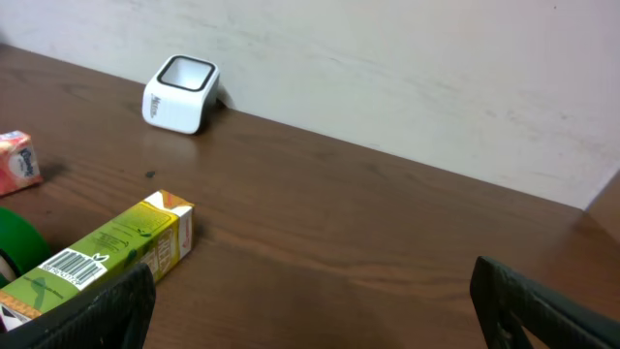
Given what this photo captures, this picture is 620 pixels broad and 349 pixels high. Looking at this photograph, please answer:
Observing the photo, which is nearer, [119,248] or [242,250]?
[119,248]

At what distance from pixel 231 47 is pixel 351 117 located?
0.255 meters

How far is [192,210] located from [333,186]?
0.240 metres

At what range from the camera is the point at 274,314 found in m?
0.267

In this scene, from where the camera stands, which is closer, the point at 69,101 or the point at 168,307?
the point at 168,307

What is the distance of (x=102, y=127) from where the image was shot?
445mm

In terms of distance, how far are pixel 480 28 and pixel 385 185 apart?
0.302m

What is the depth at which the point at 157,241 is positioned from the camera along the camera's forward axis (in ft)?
0.789

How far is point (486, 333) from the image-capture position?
8.9 centimetres

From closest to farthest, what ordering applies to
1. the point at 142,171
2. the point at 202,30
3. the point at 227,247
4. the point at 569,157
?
the point at 227,247 → the point at 142,171 → the point at 202,30 → the point at 569,157

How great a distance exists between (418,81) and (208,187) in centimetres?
40.7

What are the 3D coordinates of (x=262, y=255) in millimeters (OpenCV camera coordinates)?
(-46, 84, 320)

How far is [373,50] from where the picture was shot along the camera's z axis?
1.786 feet

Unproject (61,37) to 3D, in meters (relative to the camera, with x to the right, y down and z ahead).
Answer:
(-0.465, -0.257, 0.590)

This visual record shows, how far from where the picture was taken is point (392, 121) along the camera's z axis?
1.970ft

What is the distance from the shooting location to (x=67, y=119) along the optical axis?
0.438 meters

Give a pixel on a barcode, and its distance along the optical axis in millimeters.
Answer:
(73,264), 198 millimeters

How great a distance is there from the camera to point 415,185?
21.22 inches
